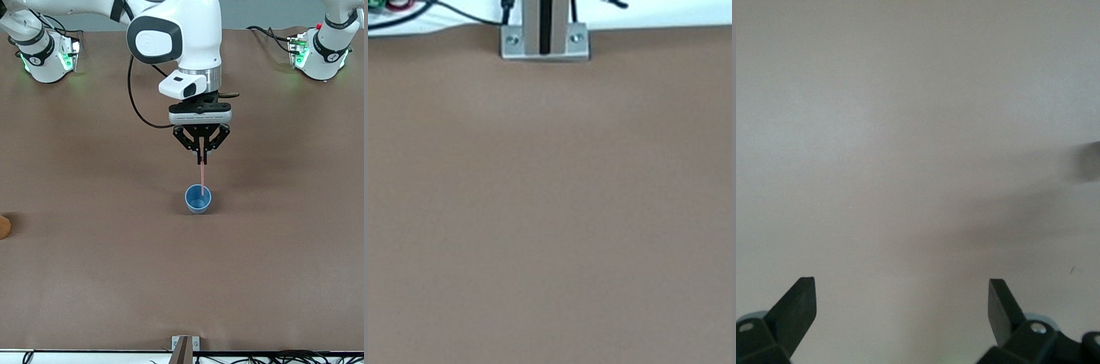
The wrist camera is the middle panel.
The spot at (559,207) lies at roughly 551 millimeters from the camera.
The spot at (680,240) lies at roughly 539 millimeters from the camera.
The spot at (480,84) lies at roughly 616 millimeters from the camera.
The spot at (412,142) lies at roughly 581 millimeters from the camera.
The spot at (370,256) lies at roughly 522 millimeters from the camera.
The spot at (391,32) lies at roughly 658 millimeters from the camera.
